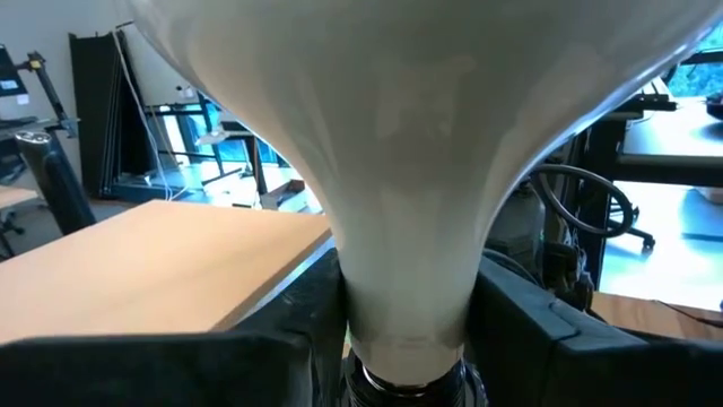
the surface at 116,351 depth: 36 mm
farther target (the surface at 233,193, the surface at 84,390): the surface at 233,193
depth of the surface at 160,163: 3403 mm
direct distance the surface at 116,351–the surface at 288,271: 697 mm
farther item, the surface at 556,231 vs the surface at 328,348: the surface at 556,231
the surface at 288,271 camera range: 712 mm
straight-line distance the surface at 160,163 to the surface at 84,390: 3879 mm
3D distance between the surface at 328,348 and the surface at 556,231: 278 mm
